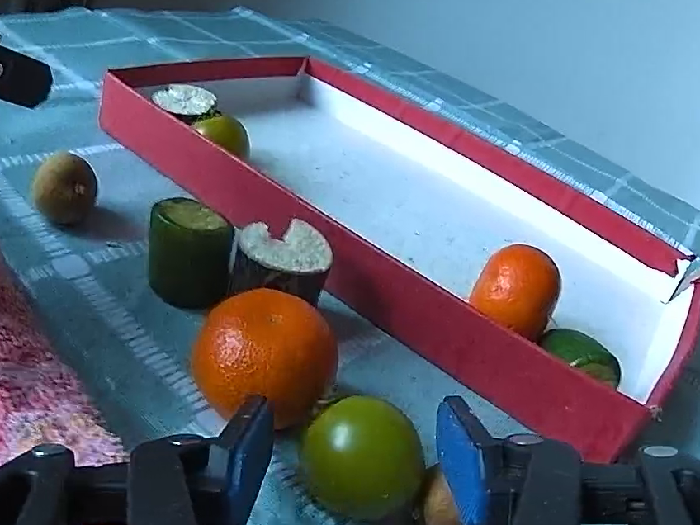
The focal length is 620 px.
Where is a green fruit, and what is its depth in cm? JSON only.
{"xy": [362, 460], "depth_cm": 15.4}
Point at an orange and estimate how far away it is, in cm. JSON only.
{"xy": [267, 344], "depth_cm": 17.4}
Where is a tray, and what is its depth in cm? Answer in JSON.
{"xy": [413, 199], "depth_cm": 36.6}
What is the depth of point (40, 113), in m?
0.324
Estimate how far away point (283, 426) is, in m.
0.178
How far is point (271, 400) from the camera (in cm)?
17.2
